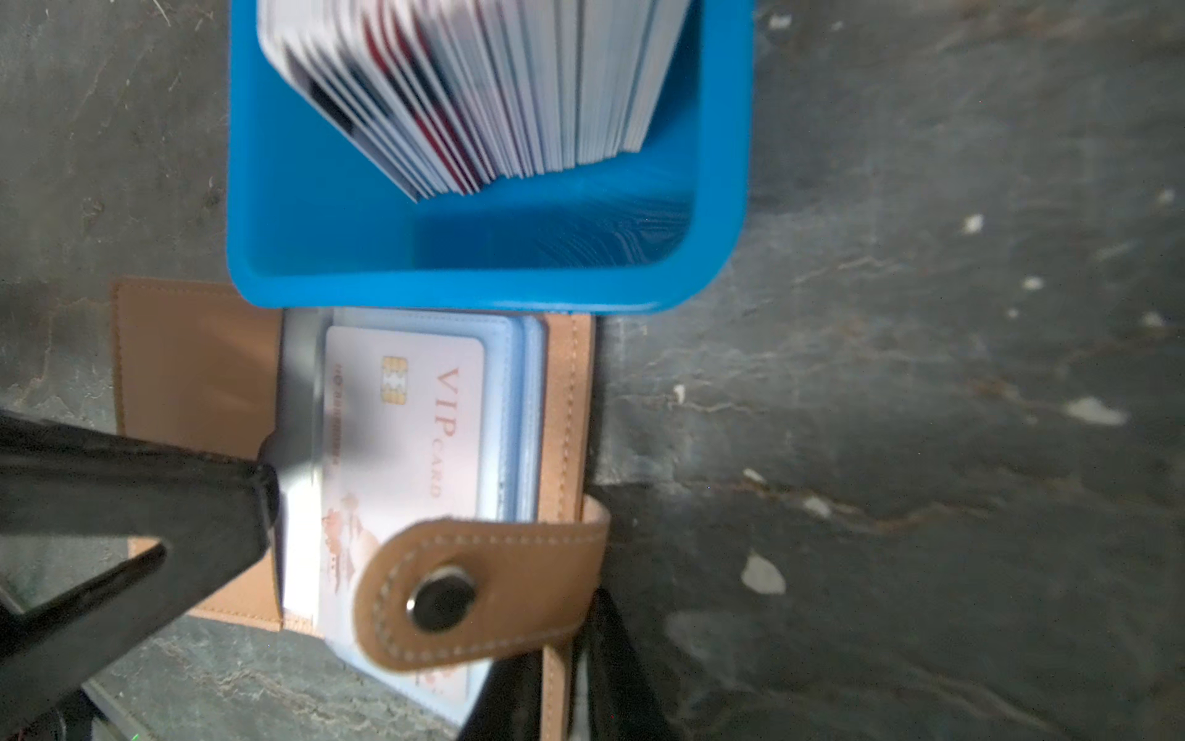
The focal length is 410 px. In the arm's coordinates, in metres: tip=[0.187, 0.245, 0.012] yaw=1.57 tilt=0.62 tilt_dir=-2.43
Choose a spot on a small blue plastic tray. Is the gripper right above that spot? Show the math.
Small blue plastic tray: at (615, 235)
Where the gripper would land: (573, 608)
Offset right in the image ≈ 0.010 m
Offset up in the image ≈ 0.078 m
Image right, in the arm's axes = (cos(yaw), sin(yaw)) = (cos(1.57), sin(1.57)) = (0.001, 1.000)
Image up, in the arm's axes = (-sin(yaw), cos(yaw)) = (-1.000, 0.001)
Move = offset right * image right + offset up * image up = 0.010 * (0.001, 1.000) + 0.078 * (-1.000, 0.001) = (-0.078, 0.010) m
Goal = tip + move = (0.187, 0.245) + (-0.078, 0.010) = (0.109, 0.255) m
Length of the move = sqrt((-0.078)^2 + 0.010^2) = 0.079 m
Lined up (within 0.02 m)? 0.079 >= 0.02, so no
